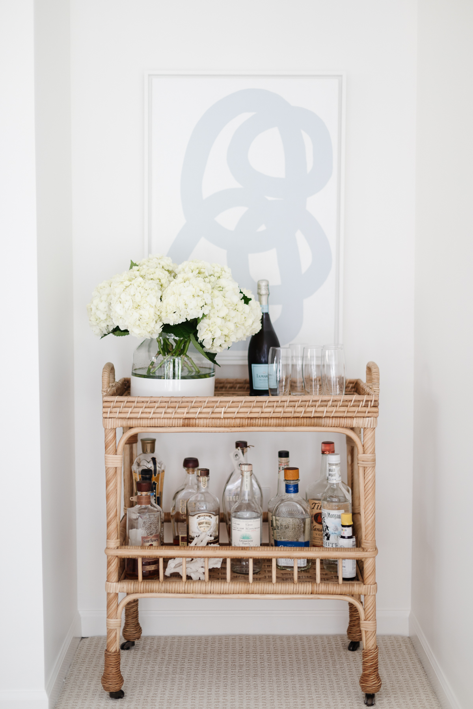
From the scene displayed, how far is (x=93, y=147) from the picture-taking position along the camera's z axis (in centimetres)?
178

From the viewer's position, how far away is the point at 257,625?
1.84m

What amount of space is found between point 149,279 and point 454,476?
96cm

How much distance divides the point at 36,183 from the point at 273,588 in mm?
1226

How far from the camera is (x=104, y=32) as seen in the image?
177cm

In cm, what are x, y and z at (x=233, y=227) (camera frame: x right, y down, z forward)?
(-1, -41, 179)

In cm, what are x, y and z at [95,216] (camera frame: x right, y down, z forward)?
(-46, -45, 180)

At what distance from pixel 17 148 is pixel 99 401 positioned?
807mm

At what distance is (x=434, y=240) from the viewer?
5.30ft

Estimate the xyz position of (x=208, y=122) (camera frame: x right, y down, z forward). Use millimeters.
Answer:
(-90, -751, 1777)

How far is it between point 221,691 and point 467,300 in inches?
49.7

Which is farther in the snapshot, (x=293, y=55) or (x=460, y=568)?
(x=293, y=55)

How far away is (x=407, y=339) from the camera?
5.96ft

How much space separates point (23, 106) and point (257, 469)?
1265 millimetres

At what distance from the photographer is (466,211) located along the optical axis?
54.9 inches

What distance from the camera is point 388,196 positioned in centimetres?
180

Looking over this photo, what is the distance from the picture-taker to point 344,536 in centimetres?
149

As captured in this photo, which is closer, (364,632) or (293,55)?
(364,632)

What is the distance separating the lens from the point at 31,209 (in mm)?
1431

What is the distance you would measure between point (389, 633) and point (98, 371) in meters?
1.31

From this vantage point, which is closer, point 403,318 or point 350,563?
point 350,563
